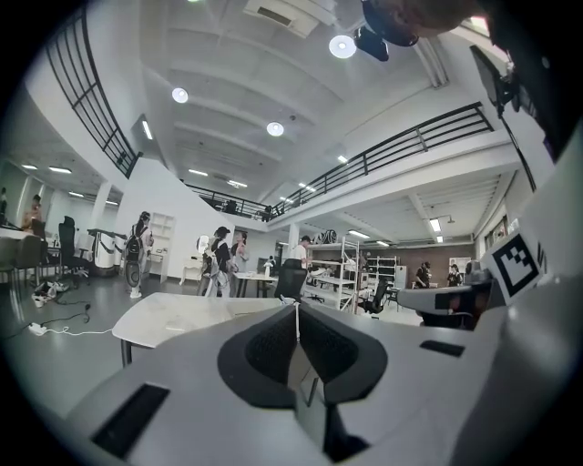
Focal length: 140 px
Looking at the spot at pixel (256,155) and the spot at pixel (201,180), the one further back is the spot at pixel (201,180).
In camera coordinates, the spot at pixel (379,213) has a depth of 3.52 metres.
From where the picture was taken, the spot at pixel (302,115) is about 3.75 metres away.
Of the spot at pixel (326,178) and the spot at pixel (233,206), the one in front from the camera's view is the spot at pixel (326,178).
